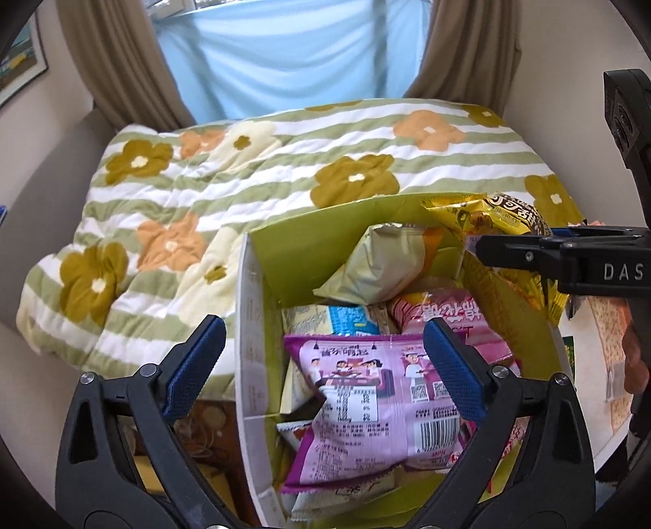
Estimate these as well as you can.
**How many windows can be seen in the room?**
Just one

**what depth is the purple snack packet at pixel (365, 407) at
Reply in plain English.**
From the lens, the purple snack packet at pixel (365, 407) is about 4.7 inches away.

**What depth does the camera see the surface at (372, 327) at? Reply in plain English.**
In camera coordinates, the surface at (372, 327) has a depth of 8.3 inches.

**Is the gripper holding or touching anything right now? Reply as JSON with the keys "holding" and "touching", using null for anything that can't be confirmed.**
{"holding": null, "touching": null}

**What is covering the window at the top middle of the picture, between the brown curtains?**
It is a light blue sheet of cloth hanging over the window.

